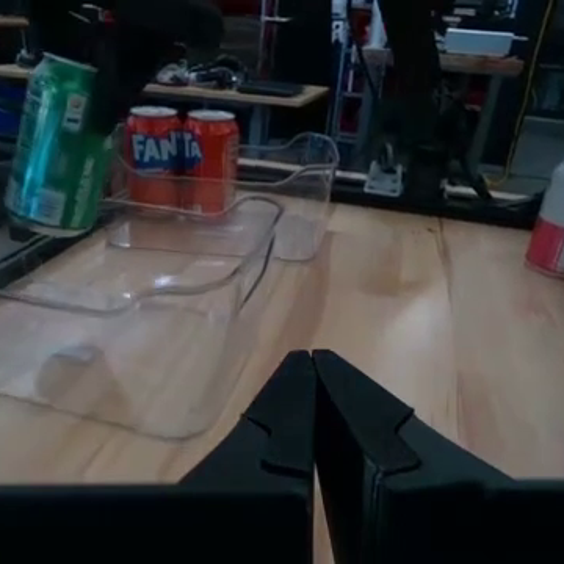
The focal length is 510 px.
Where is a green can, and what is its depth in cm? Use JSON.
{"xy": [54, 144], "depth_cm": 34.8}
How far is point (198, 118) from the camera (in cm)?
58.1
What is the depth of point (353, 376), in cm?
9.0
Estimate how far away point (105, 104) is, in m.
0.344
